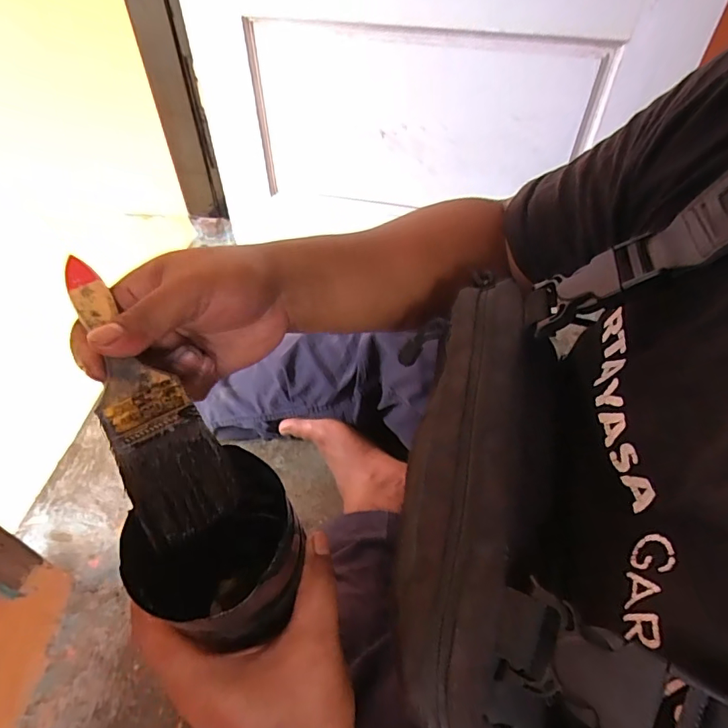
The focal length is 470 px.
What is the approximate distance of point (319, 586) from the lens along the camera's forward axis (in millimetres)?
266

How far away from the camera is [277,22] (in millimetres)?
689

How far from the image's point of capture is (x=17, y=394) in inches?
51.17

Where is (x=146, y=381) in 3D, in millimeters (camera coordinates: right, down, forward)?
(-111, 9, 241)

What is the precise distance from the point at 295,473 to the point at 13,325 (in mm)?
1075

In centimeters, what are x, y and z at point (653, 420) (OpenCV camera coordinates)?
(13.5, 2.6, 22.2)

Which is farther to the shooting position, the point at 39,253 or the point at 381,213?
the point at 39,253

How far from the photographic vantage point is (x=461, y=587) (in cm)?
19.3

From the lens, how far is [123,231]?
118.3 cm

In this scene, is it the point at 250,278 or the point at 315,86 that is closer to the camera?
the point at 250,278

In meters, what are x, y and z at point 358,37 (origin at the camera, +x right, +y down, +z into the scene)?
(-0.007, -0.457, 0.666)

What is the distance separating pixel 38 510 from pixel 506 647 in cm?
66.7

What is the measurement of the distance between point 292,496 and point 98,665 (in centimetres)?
27.5

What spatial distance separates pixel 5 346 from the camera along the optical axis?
125.0 centimetres

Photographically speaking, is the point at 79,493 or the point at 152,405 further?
the point at 79,493

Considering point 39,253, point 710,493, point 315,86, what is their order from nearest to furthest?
point 710,493 → point 315,86 → point 39,253

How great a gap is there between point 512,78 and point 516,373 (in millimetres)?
557

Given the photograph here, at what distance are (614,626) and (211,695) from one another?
0.631 ft

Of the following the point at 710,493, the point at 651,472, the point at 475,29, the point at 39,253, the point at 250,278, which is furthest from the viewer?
the point at 39,253

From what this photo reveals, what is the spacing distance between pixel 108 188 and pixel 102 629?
0.949 m

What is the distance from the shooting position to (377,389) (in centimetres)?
62.0

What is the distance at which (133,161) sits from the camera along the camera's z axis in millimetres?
1023

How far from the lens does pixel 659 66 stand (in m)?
0.636
